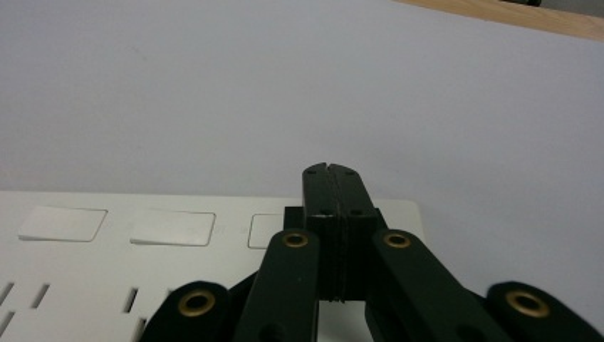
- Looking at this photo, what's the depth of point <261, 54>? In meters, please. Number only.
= 0.235
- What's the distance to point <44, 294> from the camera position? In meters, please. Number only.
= 0.102
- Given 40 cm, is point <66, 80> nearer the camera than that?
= Yes.
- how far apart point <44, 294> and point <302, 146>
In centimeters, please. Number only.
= 12.4
